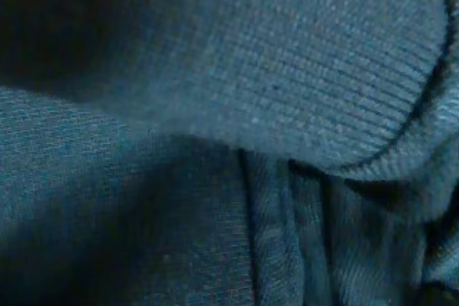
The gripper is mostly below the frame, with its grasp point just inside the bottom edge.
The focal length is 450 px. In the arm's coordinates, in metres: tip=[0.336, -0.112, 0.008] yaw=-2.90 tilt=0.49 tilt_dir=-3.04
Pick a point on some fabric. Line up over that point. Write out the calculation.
Fabric: pixel (260, 107)
Where the gripper would land: (207, 300)
Error right in the picture ≈ 0.003 m
Error up in the picture ≈ 0.049 m
Picture right, in the arm's axes = (cos(yaw), sin(yaw)) = (cos(-2.90), sin(-2.90)) = (-0.971, -0.239)
Picture up, in the arm's axes = (-sin(yaw), cos(yaw)) = (0.239, -0.971)
Move = error right × picture right + error up × picture up = 0.003 × (-0.971, -0.239) + 0.049 × (0.239, -0.971) = (0.009, -0.048) m
New position = tip + move = (0.336, -0.112) + (0.009, -0.048) = (0.345, -0.160) m
Distance to move = √(0.009² + (-0.048)²) = 0.049 m
Lined up before the move (within 0.02 m)? 0.049 ≥ 0.02, so no
